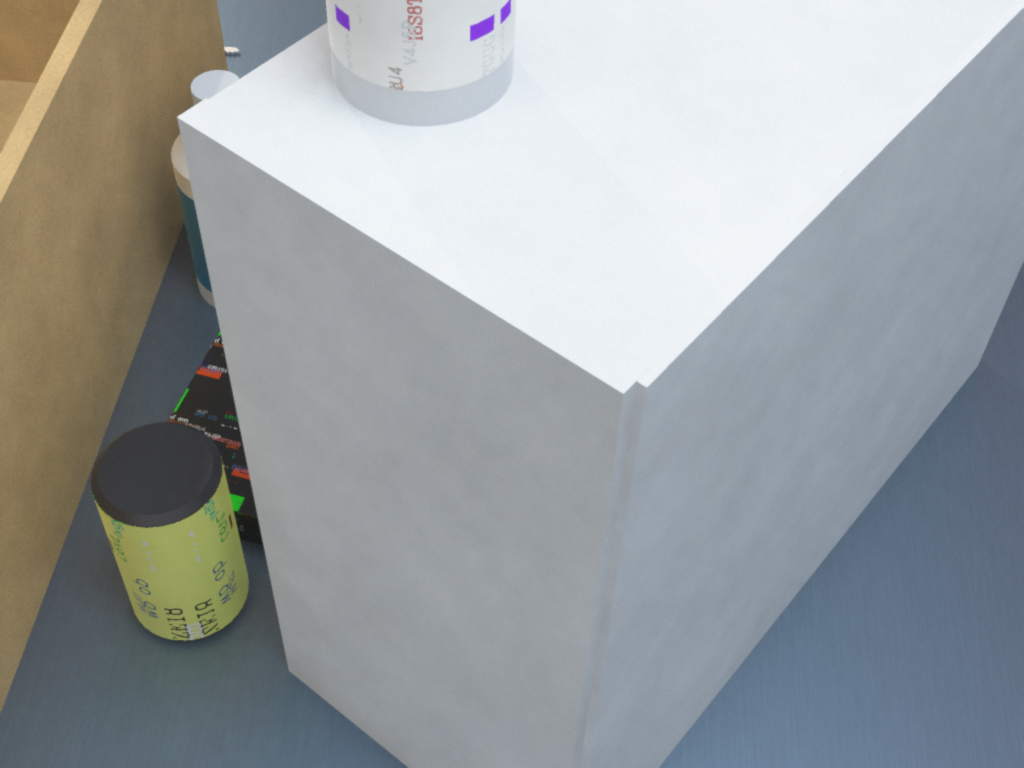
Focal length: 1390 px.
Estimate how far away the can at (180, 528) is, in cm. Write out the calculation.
Physical size ≈ 6.3 cm
Edge pixels: (113, 551), (233, 511)
Size in the image = √((233 − 113)² + (551 − 511)²) = 126 px
Depth = focal length × physical size / size in the image = 1390 × 6.3 / 126 = 69.5 cm
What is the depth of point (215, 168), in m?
0.474
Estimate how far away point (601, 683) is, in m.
0.539
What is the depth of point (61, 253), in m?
0.770
